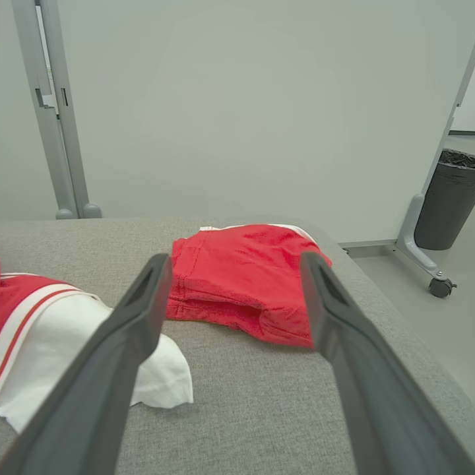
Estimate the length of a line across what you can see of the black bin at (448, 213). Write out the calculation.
Physical span ≈ 33.9 cm
Edges: (435, 249), (472, 155)
Span in the image = √((472 - 435)² + (249 - 155)²) = 101 px
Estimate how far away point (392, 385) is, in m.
0.064
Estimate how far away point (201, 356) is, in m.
0.260
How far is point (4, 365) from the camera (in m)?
0.203
